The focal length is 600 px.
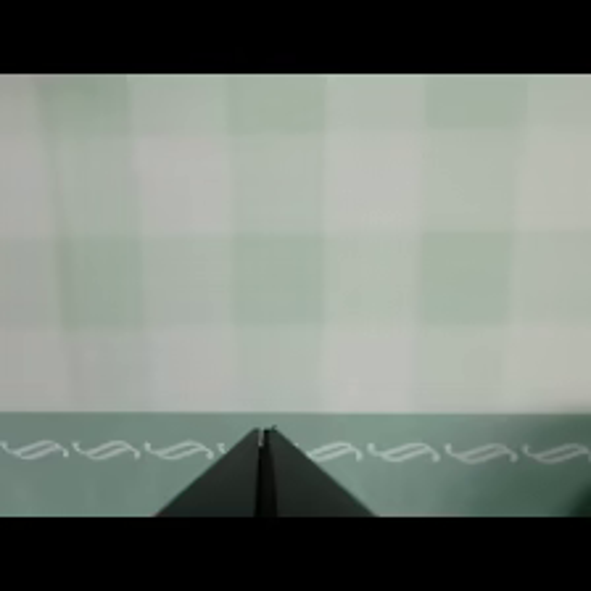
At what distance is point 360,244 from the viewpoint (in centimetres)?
26.9

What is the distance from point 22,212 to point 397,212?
0.546 ft

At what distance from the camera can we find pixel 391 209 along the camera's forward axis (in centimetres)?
26.4

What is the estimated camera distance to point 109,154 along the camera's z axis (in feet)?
0.860

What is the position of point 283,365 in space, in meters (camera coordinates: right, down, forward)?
(0.013, 0.018, 0.287)

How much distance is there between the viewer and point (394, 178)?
0.854 ft

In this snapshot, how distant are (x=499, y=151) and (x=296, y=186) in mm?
86

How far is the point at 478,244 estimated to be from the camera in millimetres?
267

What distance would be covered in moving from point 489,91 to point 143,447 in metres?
0.224

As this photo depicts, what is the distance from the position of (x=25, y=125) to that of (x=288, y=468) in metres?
0.191

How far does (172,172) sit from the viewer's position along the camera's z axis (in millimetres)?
263

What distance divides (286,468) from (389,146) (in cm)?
15.7

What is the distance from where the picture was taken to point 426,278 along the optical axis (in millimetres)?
273

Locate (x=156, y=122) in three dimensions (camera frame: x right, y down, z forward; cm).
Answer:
(-4.2, -8.7, 25.7)

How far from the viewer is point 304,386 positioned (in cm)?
29.0

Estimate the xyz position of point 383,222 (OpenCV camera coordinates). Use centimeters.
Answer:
(5.6, -4.6, 26.6)

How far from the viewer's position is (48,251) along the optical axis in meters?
0.276

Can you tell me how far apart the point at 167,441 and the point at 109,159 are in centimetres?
13.6
